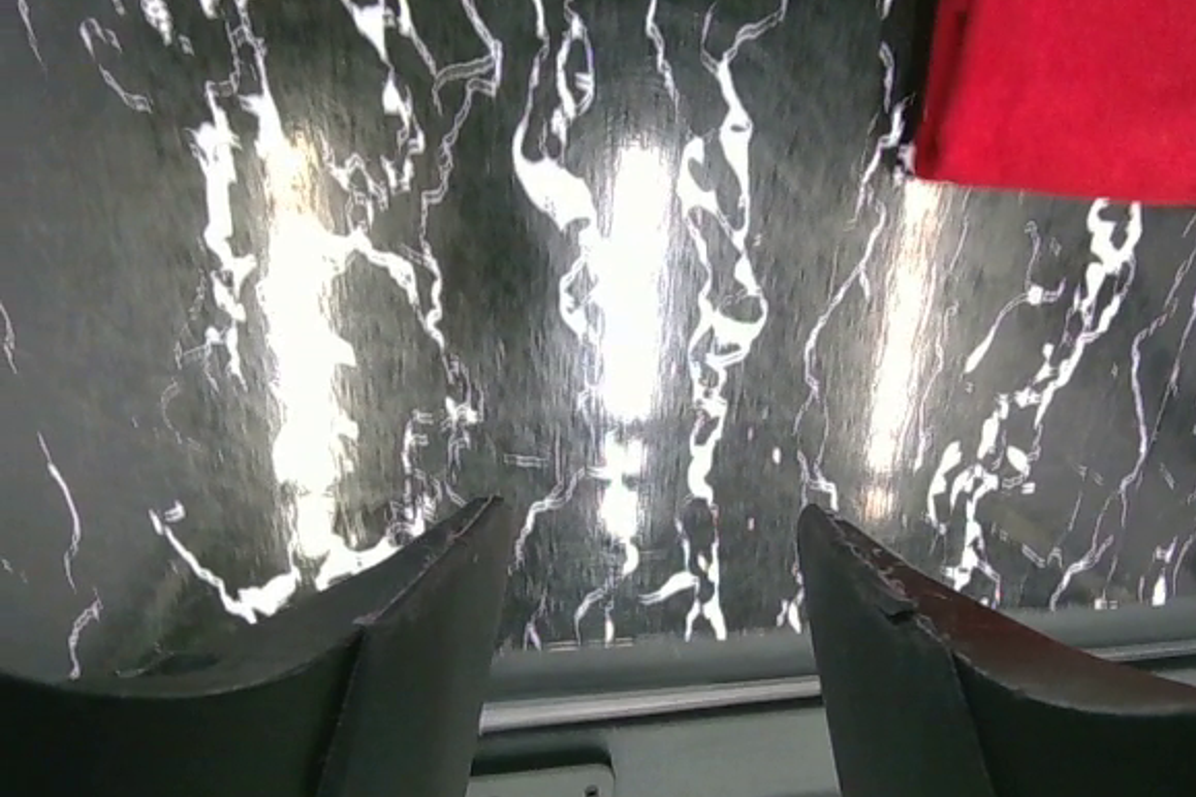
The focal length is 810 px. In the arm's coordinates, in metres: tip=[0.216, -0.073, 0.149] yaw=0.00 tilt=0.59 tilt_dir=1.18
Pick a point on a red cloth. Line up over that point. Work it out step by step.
Red cloth: at (1137, 54)
Going straight down, the gripper lands at: (559, 348)
Offset right in the picture ≈ 0.195 m
Offset up in the picture ≈ 0.098 m
Picture right, in the arm's axes = (cos(yaw), sin(yaw)) = (cos(0.00), sin(0.00)) = (1.000, 0.000)
Picture up, in the arm's axes = (-sin(yaw), cos(yaw)) = (0.000, 1.000)
Move = offset right · picture right + offset up · picture up = 0.195 · (1.000, 0.000) + 0.098 · (0.000, 1.000) = (0.195, 0.098) m
Target = tip + move = (0.216, -0.073) + (0.195, 0.098) = (0.411, 0.025) m
Distance to move = √(0.195² + 0.098²) = 0.218 m
Lined up already (within 0.02 m)? 0.218 ≥ 0.02, so no
